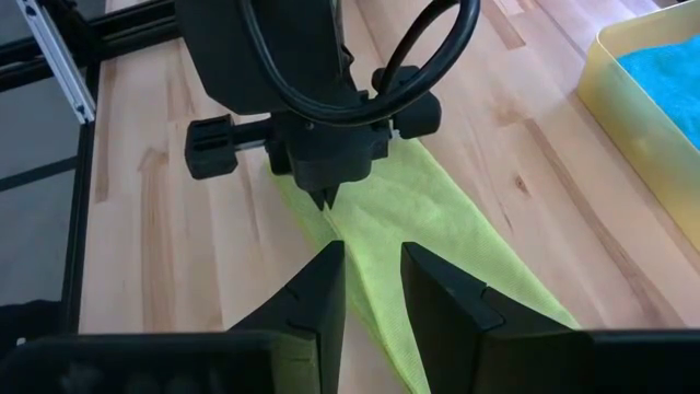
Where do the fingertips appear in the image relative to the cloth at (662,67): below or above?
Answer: Below.
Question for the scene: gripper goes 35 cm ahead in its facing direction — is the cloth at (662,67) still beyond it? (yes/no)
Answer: No
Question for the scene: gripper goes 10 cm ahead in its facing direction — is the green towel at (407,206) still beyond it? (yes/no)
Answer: Yes
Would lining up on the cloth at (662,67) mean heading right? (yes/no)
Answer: Yes
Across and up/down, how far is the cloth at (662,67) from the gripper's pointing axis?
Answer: 287 mm to the right; 51 mm up.
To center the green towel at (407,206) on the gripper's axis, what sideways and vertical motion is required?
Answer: 45 mm to the right; 76 mm down.
